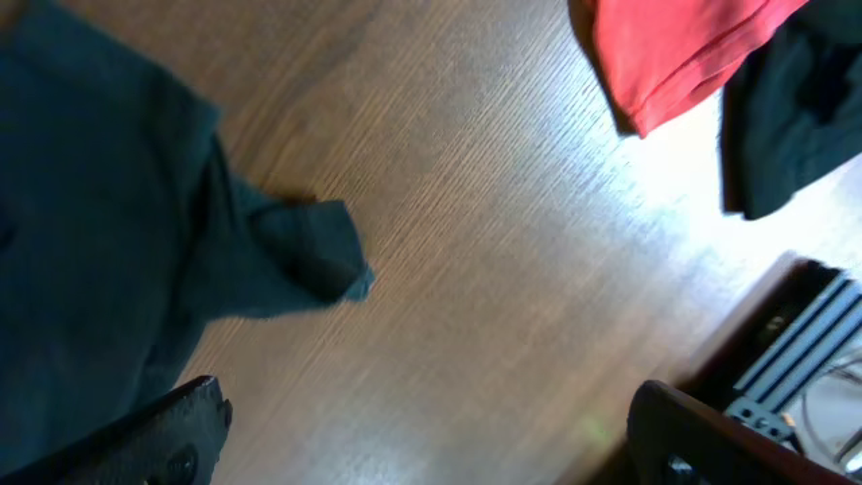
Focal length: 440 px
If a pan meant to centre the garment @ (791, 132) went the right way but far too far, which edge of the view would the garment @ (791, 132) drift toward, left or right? left
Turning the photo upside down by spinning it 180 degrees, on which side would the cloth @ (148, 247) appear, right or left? right
